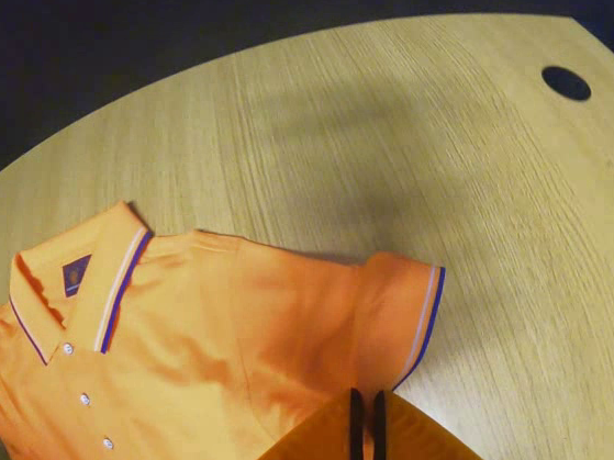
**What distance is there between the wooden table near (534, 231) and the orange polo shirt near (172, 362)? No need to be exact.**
about 0.26m

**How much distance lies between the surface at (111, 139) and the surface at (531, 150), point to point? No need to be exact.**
about 0.37m

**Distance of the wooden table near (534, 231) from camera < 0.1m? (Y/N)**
N

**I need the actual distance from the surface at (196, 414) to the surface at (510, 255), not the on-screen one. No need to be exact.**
about 0.23m

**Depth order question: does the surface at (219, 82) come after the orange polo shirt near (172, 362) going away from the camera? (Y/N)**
Y

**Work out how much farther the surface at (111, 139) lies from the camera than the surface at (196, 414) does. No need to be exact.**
about 0.12m

